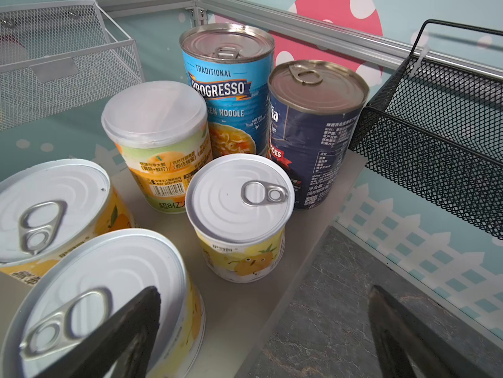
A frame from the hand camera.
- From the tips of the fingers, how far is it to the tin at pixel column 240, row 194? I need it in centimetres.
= 7.0
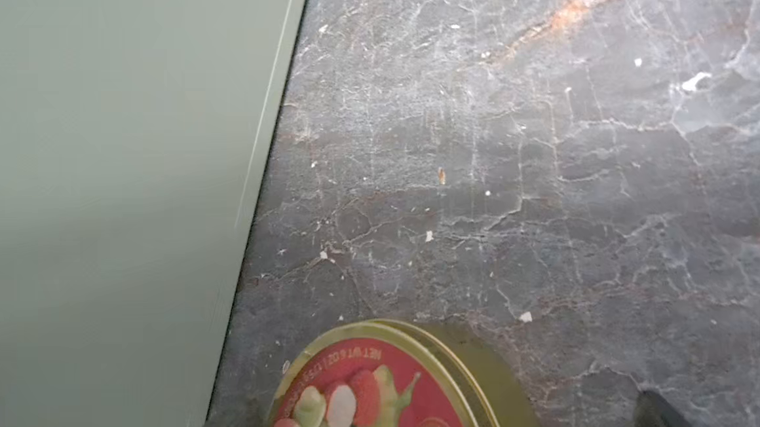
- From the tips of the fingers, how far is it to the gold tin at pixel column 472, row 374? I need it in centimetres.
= 4.3
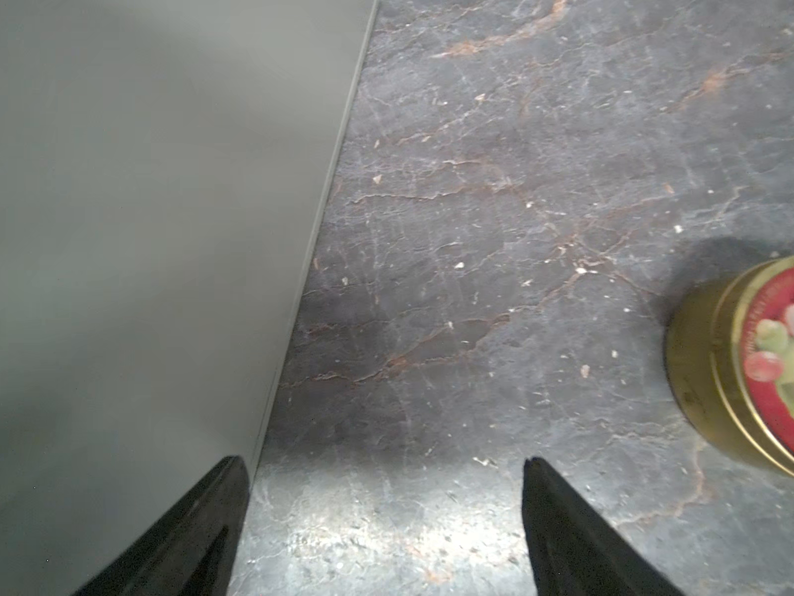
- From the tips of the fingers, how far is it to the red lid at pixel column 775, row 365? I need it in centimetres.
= 18.5
